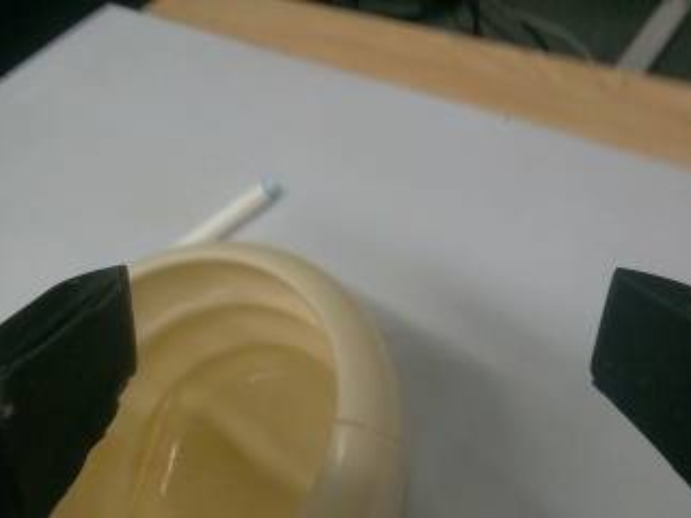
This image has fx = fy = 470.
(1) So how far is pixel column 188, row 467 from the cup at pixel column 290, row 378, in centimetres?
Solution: About 5.4 centimetres, straight-line.
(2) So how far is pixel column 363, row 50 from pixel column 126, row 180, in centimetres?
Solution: About 21.2 centimetres, straight-line.
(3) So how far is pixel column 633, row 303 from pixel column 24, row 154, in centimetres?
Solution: About 38.1 centimetres, straight-line.
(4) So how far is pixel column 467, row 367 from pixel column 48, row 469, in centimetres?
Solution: About 17.0 centimetres, straight-line.
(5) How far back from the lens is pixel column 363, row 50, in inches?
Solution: Pixel column 363, row 50 sits about 14.9 inches away.
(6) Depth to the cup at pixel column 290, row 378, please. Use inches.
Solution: It's about 8.0 inches away.
